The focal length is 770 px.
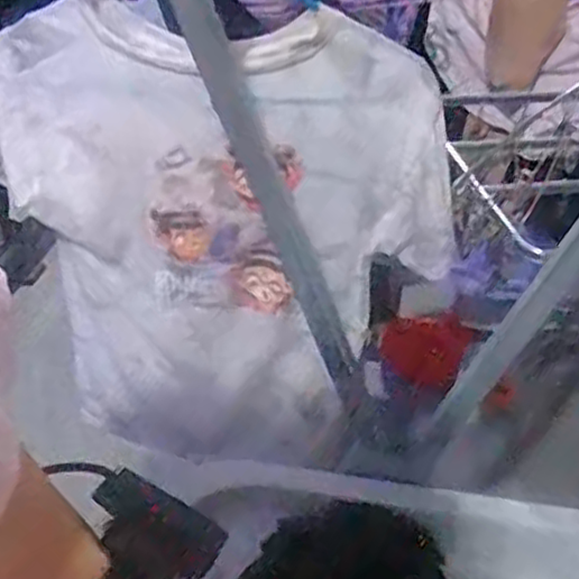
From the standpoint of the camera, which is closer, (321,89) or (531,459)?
(321,89)

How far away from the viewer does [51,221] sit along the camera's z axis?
84.2 cm

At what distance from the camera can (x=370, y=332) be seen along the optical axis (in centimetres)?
88.8

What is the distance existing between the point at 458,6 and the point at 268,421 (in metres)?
1.103

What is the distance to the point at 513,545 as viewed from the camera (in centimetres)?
71.9

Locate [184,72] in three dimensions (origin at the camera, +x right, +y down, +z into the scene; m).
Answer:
(-0.100, -0.206, 0.742)

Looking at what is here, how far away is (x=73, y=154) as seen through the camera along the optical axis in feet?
2.652

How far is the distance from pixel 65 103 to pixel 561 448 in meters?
0.814

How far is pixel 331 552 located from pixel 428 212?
349mm

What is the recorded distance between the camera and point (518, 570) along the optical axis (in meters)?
0.707

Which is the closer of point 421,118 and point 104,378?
point 421,118

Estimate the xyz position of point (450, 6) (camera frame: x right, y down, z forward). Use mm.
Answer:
(340, -598, 1647)

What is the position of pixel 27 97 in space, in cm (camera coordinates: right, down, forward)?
(-26.1, -19.2, 77.7)

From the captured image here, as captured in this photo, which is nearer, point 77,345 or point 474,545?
point 474,545

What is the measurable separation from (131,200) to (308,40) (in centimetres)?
25.6

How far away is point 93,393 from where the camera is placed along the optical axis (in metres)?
1.023

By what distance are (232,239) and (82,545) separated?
513 mm

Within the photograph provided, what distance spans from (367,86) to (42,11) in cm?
31.7

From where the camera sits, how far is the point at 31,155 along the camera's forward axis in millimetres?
809

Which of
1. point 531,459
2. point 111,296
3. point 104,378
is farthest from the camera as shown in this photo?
point 531,459

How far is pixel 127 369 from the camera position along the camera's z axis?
3.209 feet

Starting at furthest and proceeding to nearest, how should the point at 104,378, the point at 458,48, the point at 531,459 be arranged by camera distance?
1. the point at 458,48
2. the point at 531,459
3. the point at 104,378

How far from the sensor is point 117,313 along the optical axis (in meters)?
0.923
